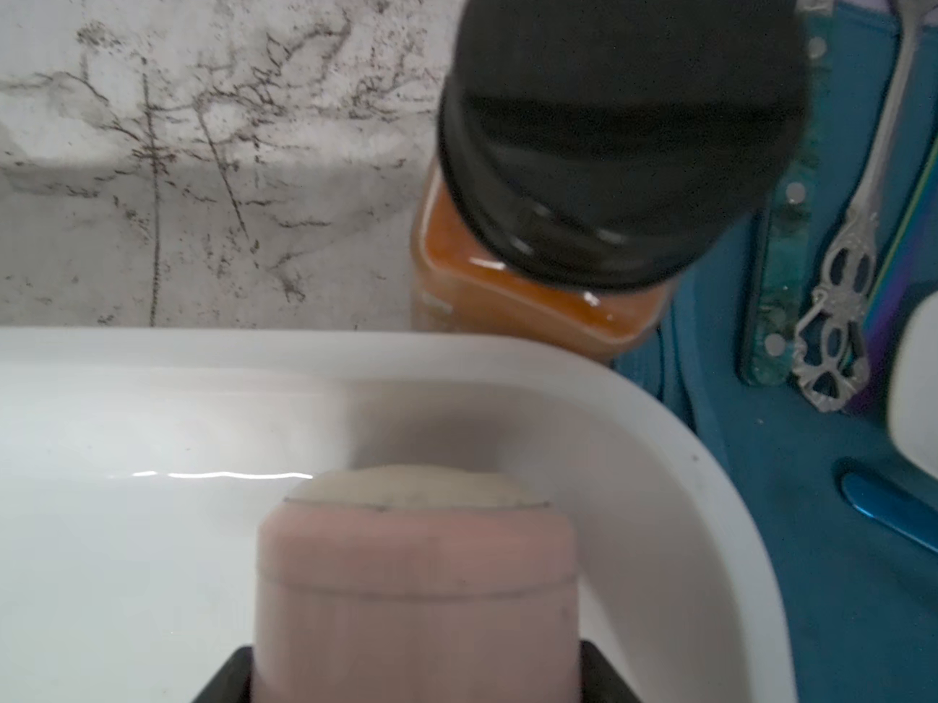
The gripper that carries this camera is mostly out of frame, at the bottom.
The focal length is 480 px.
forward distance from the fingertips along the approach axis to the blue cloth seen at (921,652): 1.2 in
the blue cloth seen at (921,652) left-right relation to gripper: Right
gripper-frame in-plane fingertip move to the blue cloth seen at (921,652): Right 5.7 in; down 1.3 in
